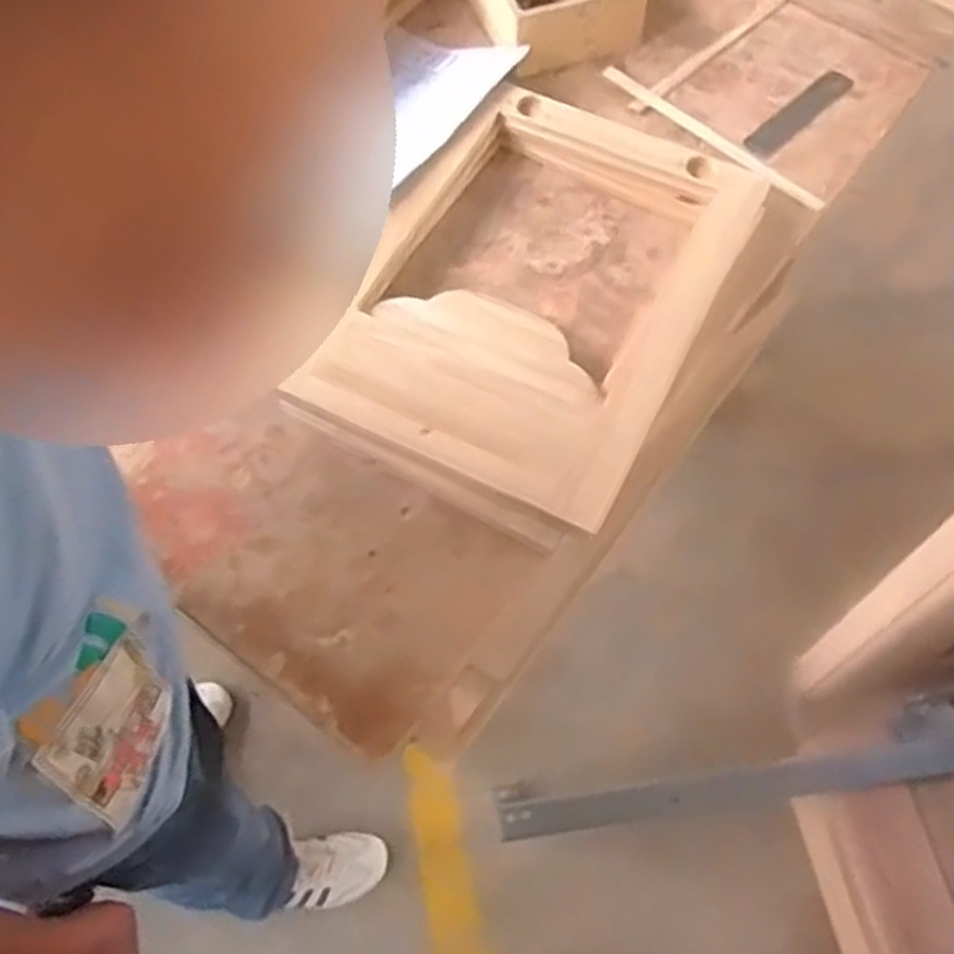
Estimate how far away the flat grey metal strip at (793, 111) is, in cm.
110.9
